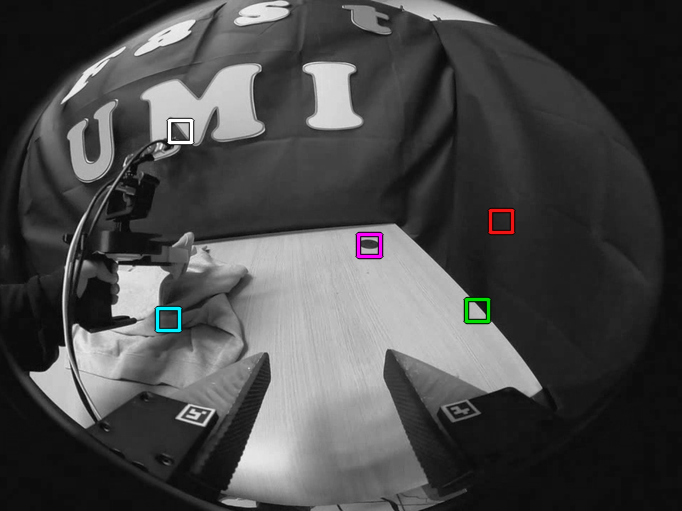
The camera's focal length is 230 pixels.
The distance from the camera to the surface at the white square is 0.44 m.
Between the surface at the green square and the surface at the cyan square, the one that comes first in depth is the surface at the cyan square.
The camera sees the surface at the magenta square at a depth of 0.61 m.
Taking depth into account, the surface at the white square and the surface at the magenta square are 0.68 m apart.
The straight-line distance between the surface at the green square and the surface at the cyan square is 0.56 m.
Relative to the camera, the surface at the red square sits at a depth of 0.58 m.
